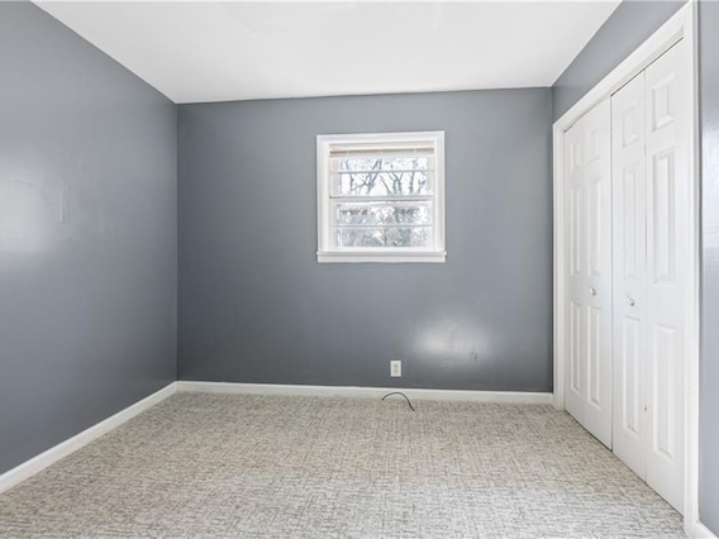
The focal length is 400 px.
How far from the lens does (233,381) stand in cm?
340

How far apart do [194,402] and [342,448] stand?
1426mm

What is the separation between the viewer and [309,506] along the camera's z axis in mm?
1790

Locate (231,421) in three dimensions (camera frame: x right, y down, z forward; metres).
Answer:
(-0.88, 1.05, 2.76)

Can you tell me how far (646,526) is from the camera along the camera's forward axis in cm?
163

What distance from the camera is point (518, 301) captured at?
3097 mm

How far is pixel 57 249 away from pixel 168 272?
109cm

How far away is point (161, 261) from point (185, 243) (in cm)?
27

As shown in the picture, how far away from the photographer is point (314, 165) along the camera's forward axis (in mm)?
3291

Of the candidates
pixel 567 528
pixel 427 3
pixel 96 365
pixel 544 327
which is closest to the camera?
pixel 567 528

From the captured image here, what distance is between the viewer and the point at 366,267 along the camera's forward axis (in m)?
3.24

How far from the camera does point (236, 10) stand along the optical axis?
2138 mm

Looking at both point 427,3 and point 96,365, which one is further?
point 96,365

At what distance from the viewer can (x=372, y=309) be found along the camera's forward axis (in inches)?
128

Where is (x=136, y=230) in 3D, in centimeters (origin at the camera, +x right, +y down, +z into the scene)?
(-161, -28, 292)

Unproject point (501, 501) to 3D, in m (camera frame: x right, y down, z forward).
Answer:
(0.65, 1.06, 1.81)

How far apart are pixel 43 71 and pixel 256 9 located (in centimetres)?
117

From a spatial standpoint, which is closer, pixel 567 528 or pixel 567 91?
pixel 567 528

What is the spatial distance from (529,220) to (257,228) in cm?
218

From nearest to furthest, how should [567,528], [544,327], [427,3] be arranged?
1. [567,528]
2. [427,3]
3. [544,327]

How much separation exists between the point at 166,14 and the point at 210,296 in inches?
79.9

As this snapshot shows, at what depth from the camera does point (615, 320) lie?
2.20 m

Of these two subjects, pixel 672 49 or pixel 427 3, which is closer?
pixel 672 49
